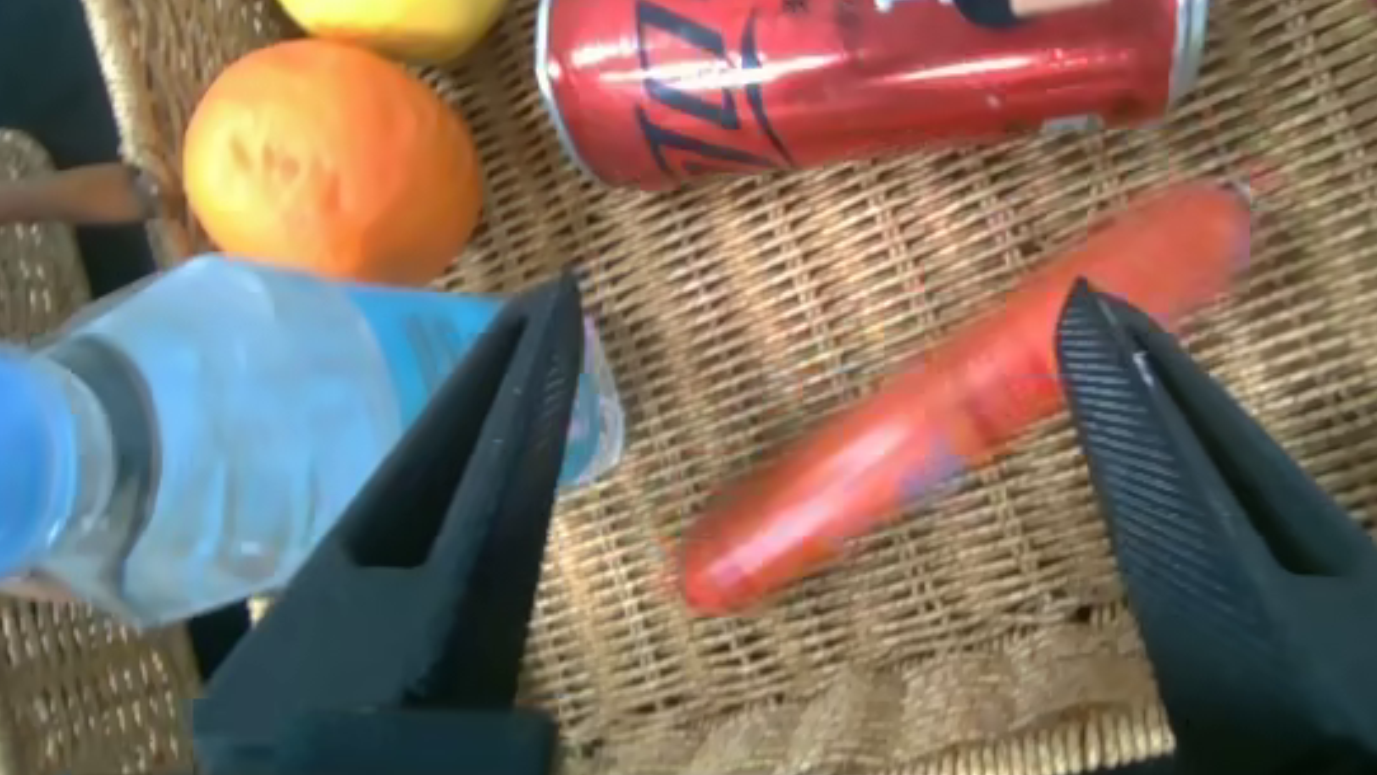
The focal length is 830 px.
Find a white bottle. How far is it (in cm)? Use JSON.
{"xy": [171, 443], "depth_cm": 12.1}
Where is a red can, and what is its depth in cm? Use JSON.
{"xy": [979, 16], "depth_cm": 17.4}
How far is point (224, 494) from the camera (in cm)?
12.7
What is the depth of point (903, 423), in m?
0.212
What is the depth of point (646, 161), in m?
0.209
